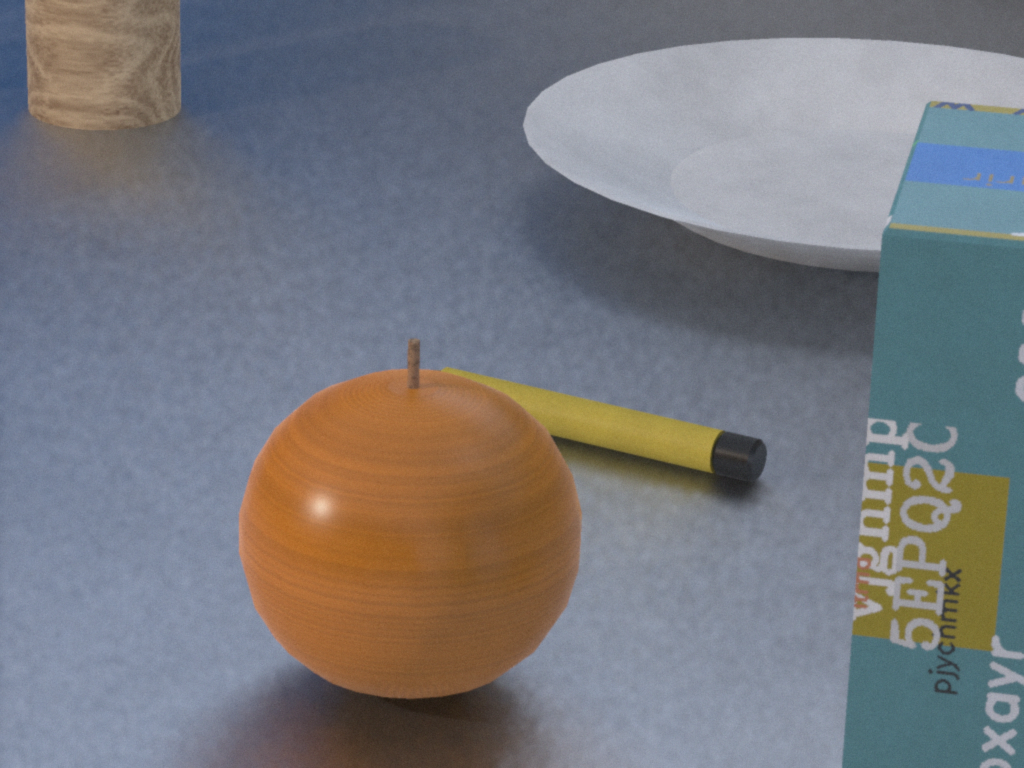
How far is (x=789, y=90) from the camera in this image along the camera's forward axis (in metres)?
1.041

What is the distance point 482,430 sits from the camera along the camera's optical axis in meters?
0.638

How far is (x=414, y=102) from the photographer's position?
105.6 centimetres

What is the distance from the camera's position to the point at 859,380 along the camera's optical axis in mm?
835

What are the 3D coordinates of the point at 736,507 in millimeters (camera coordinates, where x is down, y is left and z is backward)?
(30, -54, -757)

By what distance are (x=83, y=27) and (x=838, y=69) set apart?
249 mm

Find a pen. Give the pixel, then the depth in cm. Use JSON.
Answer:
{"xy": [635, 430], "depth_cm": 77.9}

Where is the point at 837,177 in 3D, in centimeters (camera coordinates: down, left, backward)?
(-6.4, -10.1, -98.1)

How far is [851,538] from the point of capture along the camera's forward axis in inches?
29.24

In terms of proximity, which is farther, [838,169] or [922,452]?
[838,169]

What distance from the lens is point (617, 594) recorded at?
28.01 inches

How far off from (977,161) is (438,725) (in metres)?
0.245

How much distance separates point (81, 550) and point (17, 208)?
0.797 feet

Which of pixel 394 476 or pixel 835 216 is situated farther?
pixel 835 216

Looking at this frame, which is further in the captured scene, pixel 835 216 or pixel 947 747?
pixel 835 216

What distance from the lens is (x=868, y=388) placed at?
830mm

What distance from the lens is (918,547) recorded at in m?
0.431

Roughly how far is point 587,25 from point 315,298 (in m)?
0.301
